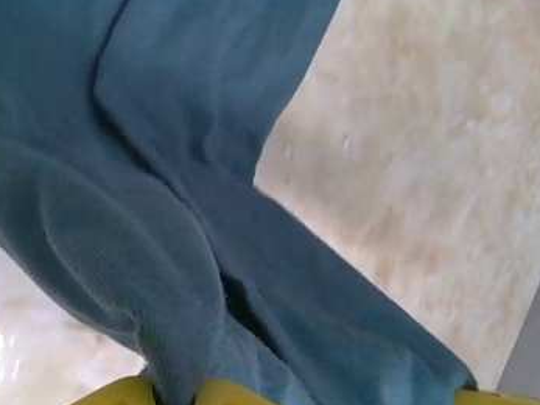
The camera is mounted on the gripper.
[request] Looking at this photo, is the surface at (422,393) farther from the camera than the surface at (171,293)?
[reply] Yes
[request] Find the distance between the surface at (462,304) and the camera. Reply in plain English.
[reply] From the viewpoint of this photo, the surface at (462,304) is 57.0 cm away.
[request] Give me the depth of the surface at (27,14). Reply in plain English.
[reply] From where the picture was taken, the surface at (27,14) is about 19.5 cm away.
[request] Can you see whether the surface at (467,119) or the surface at (476,346) is farther from the camera? Reply in plain English.
[reply] Depth comparison of the surface at (467,119) and the surface at (476,346): the farther is the surface at (476,346).
[request] depth of the surface at (462,295)
Reply in plain English.
[reply] The surface at (462,295) is at a depth of 56.4 cm.
[request] Measure the straight-line distance from the surface at (476,346) to the surface at (467,119). Reply in plain English.
[reply] distance from the surface at (476,346) to the surface at (467,119) is roughly 25.7 cm
